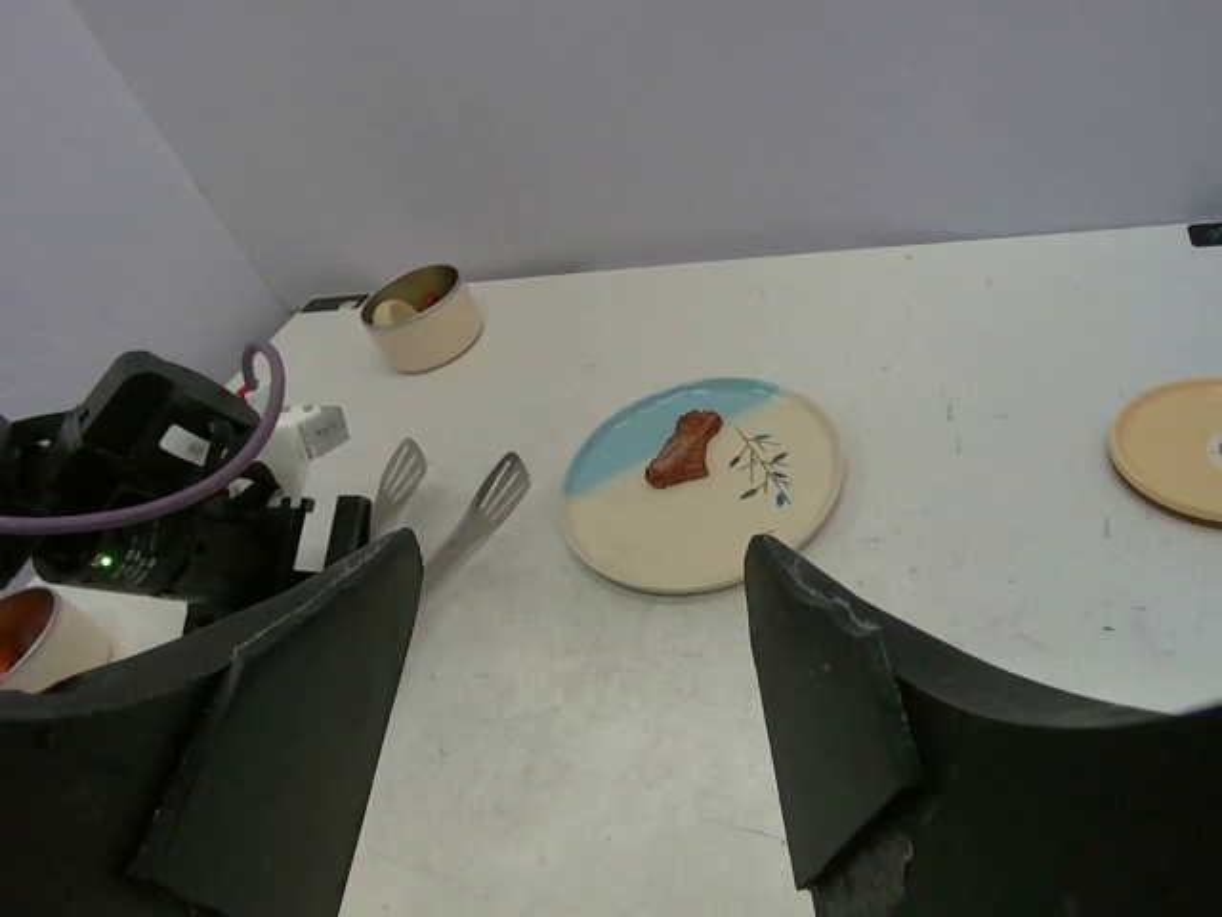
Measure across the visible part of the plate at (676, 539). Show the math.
Physical span ≈ 20.7 cm
Opposite edges: (564, 532), (837, 441)
Span in the image = √((837 - 564)² + (532 - 441)²) = 288 px
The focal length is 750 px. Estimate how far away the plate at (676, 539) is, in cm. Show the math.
Depth = focal length · physical span / span in the image = 750 · 20.7 / 288 = 53.9 cm
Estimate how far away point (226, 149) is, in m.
0.892
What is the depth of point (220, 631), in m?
0.094
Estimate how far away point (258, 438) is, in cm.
39.8
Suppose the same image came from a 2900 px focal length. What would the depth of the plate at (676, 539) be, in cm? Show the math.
Depth = focal length · physical span / span in the image = 2900 · 20.7 / 288 = 208.4 cm
